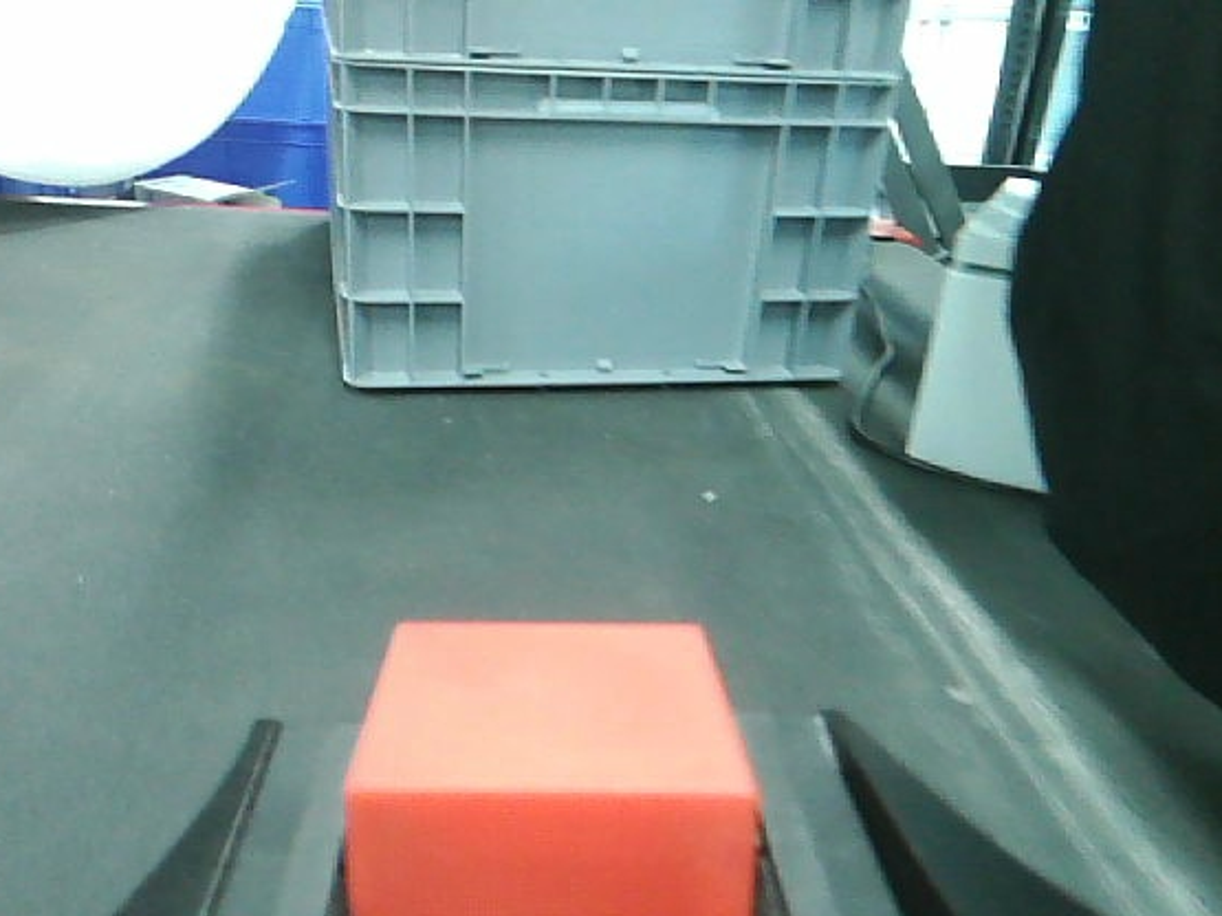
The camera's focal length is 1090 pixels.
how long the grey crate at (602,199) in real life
roughly 15.6 inches
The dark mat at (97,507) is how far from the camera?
roughly 25.4 inches
